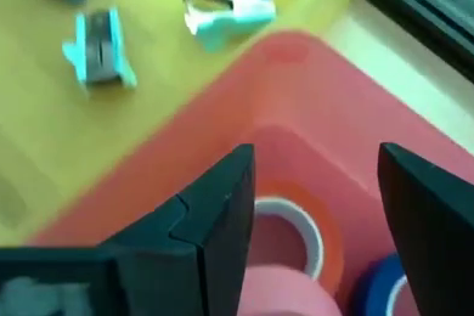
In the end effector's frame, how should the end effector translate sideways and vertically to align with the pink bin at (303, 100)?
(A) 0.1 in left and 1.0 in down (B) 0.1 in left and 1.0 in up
A
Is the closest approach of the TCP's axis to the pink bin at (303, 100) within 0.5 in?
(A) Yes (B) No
B
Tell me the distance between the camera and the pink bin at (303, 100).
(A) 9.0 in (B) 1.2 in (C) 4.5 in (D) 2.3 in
A
